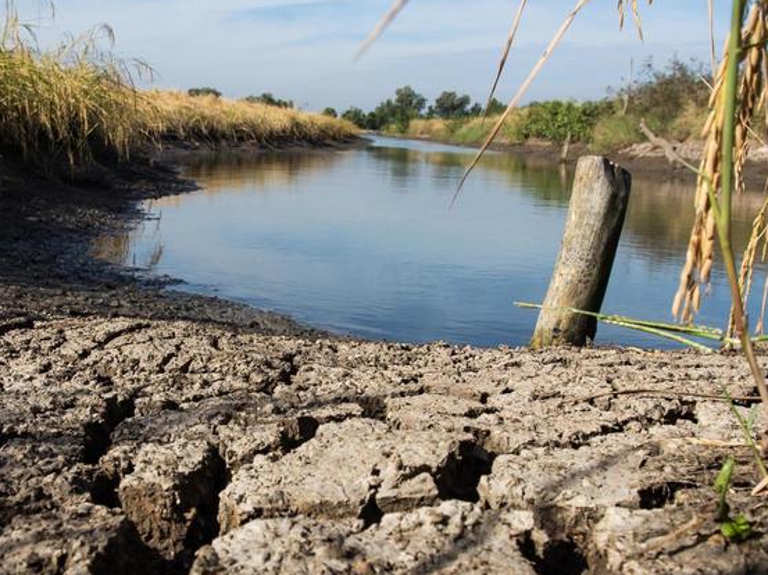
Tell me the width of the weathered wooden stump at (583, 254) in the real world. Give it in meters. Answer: 0.07
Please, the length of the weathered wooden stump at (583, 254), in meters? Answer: 0.25
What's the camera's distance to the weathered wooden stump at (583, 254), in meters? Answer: 1.48
